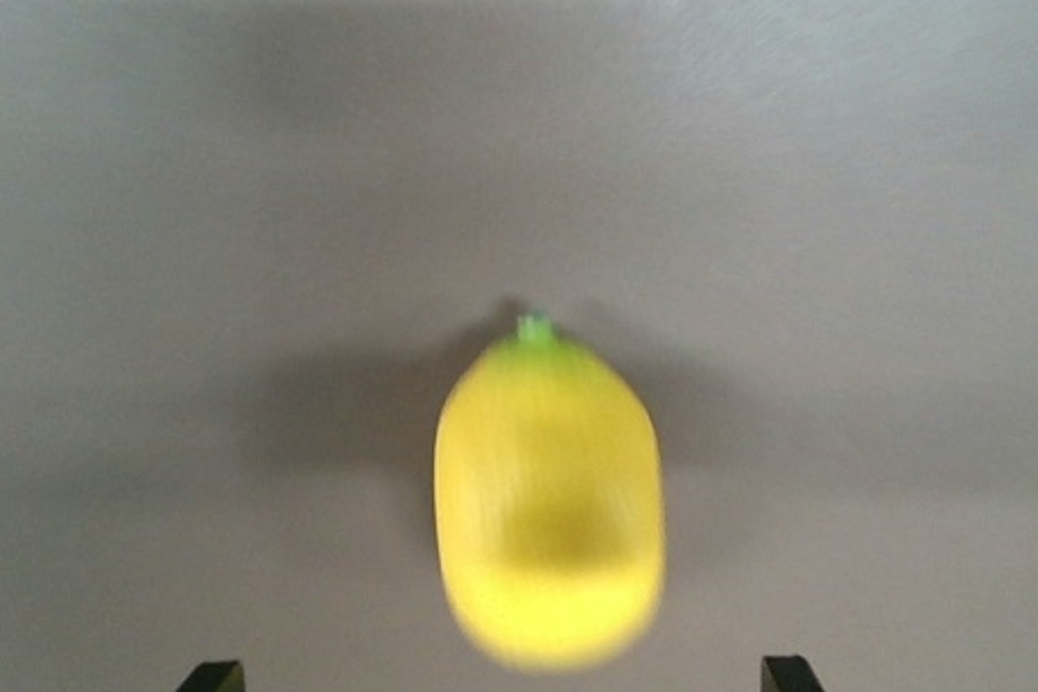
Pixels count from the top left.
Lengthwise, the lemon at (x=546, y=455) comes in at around 4 inches.
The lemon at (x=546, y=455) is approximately 2 inches in width.
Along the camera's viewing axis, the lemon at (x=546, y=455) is 8 inches out.
